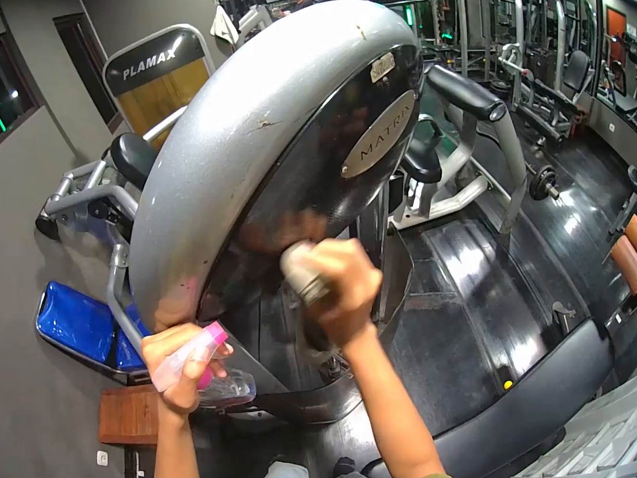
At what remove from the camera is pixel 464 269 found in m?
1.64

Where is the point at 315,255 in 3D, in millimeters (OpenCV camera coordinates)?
(-3, 15, 269)

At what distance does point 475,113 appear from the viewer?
118.1 centimetres

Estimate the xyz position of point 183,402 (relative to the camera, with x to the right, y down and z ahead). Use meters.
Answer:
(-0.112, 0.147, 0.212)

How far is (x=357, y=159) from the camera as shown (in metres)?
0.27

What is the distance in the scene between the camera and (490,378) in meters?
1.21

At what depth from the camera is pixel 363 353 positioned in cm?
33.5

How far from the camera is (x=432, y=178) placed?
1.41m

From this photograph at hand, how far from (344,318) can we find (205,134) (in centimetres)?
21.9

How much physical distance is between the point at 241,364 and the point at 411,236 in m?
1.41

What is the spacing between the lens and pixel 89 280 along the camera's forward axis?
4.574 ft

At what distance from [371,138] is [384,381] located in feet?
0.91

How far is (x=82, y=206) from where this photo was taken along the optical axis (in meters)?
1.01

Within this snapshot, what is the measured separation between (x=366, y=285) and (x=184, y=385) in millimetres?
193

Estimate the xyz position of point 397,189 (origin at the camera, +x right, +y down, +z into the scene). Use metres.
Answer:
(0.238, -0.143, 0.850)

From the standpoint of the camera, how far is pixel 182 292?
249 millimetres

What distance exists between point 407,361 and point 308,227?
133.4 centimetres
